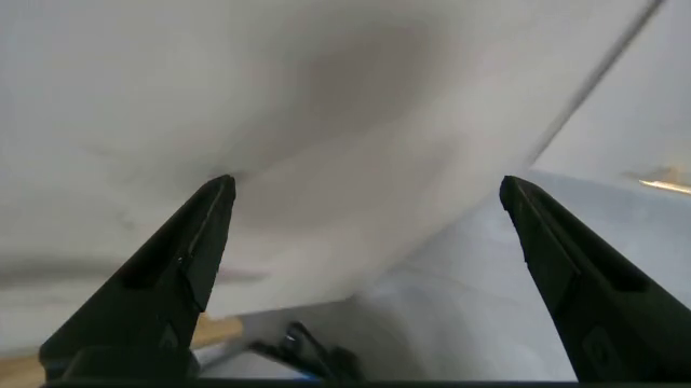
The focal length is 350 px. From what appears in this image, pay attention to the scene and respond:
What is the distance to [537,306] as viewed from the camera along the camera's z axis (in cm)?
65.3

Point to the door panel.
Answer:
(325, 128)

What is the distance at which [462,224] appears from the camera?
0.689m
